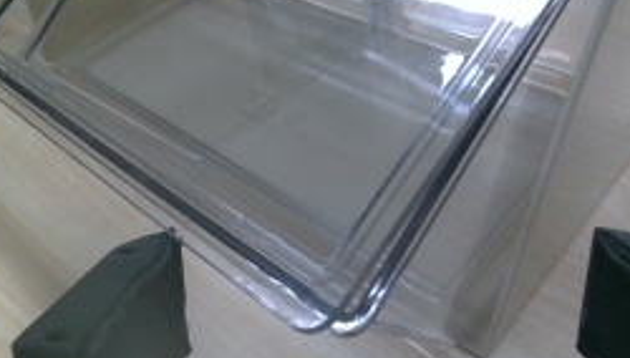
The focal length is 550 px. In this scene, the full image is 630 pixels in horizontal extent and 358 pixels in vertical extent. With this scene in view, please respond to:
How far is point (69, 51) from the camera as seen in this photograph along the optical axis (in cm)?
31.9

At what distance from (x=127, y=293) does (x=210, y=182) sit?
0.513 ft

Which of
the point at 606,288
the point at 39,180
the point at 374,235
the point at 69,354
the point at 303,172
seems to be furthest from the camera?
the point at 39,180

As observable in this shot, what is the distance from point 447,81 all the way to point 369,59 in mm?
42

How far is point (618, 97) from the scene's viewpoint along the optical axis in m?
0.143

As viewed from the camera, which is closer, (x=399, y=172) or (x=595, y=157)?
(x=595, y=157)

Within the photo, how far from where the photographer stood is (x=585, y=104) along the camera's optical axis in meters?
0.119

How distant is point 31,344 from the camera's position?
6.3 cm

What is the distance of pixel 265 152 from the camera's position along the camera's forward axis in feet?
0.782

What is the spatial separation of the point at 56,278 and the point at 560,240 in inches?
7.12

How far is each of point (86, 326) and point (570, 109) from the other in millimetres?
101

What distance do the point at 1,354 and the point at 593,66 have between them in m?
0.201

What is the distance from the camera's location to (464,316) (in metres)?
0.164

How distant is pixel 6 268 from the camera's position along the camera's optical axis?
0.707 ft

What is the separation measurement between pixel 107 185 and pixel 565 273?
0.184m

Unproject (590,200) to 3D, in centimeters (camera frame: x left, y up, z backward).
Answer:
(-9.3, -0.7, -18.0)

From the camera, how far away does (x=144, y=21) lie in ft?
1.086

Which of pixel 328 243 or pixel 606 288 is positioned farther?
pixel 328 243

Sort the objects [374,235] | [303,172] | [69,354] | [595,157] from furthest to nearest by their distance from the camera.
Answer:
1. [303,172]
2. [374,235]
3. [595,157]
4. [69,354]

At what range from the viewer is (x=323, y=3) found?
12.36 inches

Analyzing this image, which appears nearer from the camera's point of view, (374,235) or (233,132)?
(374,235)

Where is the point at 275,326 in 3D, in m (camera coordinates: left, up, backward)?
(0.013, -0.049, -0.180)

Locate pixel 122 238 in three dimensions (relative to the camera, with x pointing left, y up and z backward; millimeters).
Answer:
(76, -24, -217)
